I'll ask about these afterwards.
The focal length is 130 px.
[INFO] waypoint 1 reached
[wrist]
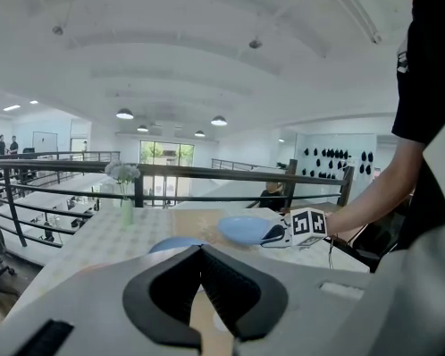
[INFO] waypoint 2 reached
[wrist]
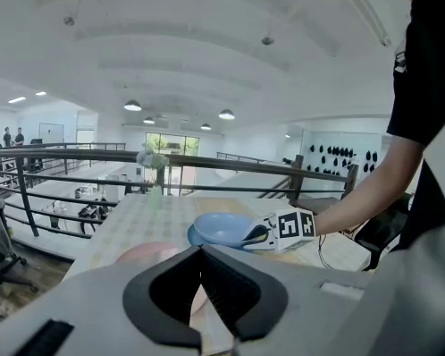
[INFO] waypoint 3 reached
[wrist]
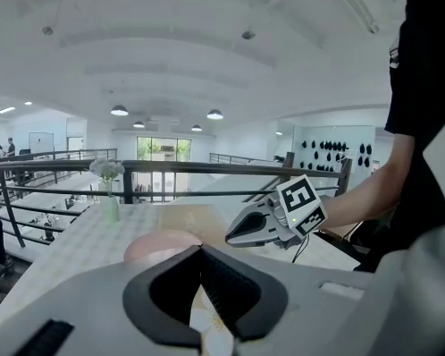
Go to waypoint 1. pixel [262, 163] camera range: 4.2 meters
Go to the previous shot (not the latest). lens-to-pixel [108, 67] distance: 2.3 meters
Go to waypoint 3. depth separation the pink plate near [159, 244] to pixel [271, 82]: 2.8 meters
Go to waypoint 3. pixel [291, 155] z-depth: 2.9 meters
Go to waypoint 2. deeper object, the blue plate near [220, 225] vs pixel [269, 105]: pixel [269, 105]
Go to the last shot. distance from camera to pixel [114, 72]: 2.5 meters
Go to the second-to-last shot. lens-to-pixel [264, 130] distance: 4.4 meters
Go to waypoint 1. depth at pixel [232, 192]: 2.5 meters
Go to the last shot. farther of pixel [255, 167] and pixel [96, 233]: pixel [255, 167]
